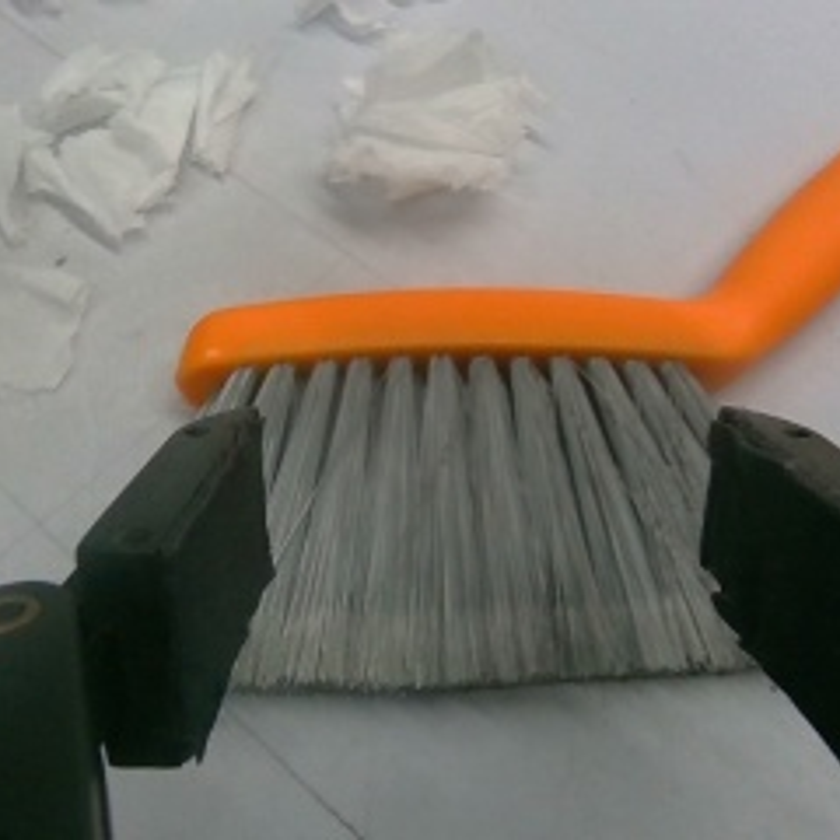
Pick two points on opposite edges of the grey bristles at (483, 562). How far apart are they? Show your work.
Real size ≈ 6.4 cm
Edges: (473, 358), (490, 683)
Size in pixels = √((490 - 473)² + (683 - 358)²) = 325 px
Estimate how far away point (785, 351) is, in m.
0.179
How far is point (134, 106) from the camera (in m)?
0.198
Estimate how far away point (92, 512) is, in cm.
15.1
